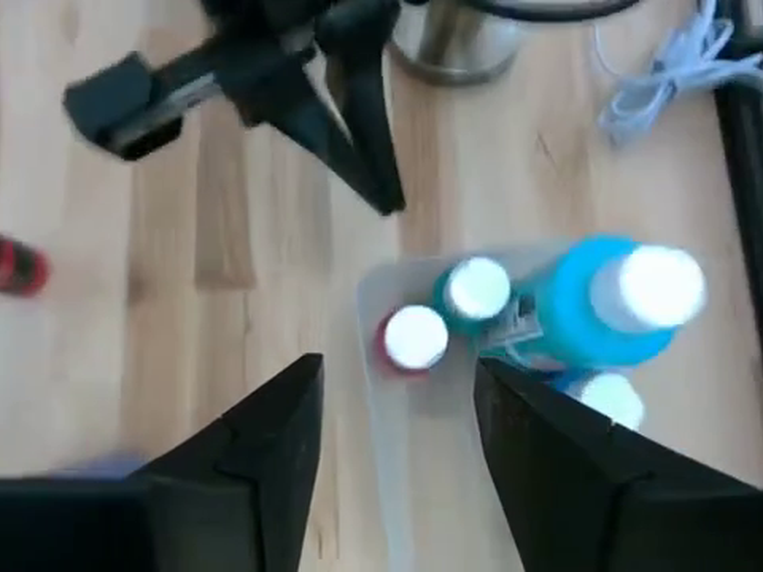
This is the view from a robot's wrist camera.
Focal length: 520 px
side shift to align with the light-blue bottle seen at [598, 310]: Right by 7.5 cm.
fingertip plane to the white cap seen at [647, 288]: 5.6 cm.
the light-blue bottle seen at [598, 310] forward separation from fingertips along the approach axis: 7.2 cm.
